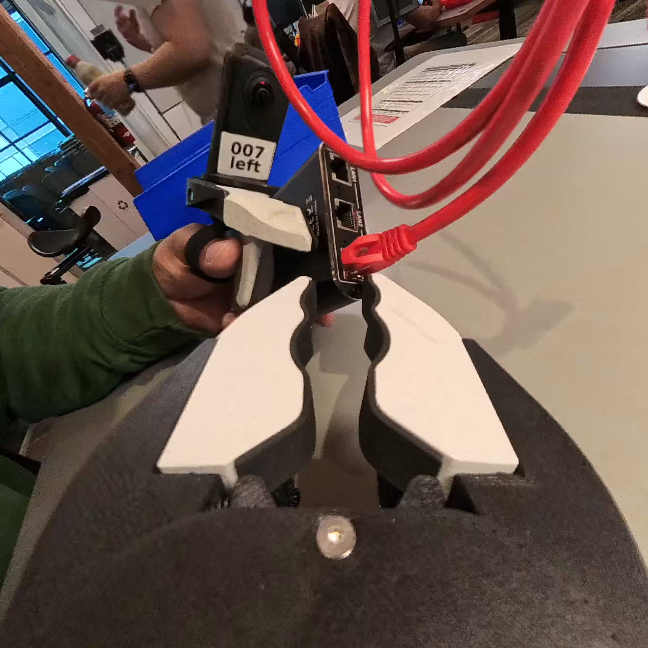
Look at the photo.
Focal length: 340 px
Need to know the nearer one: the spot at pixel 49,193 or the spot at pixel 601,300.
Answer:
the spot at pixel 601,300
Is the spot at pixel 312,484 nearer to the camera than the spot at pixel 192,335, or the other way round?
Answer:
the spot at pixel 312,484
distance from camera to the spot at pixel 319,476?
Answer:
18.6 centimeters
